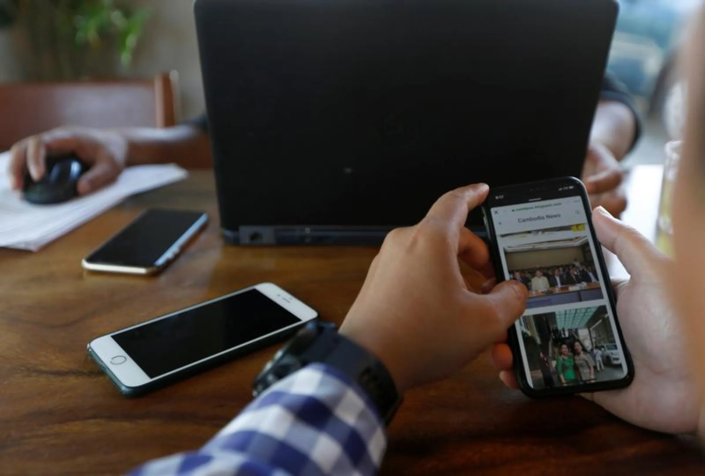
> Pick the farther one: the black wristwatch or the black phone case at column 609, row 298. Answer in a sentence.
It's the black phone case.
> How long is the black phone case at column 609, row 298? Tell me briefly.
Somewhere around 13.7 cm.
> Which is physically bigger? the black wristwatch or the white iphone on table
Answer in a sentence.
That would be the white iphone on table.
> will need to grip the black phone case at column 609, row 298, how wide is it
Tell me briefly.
Something like 6.9 cm.
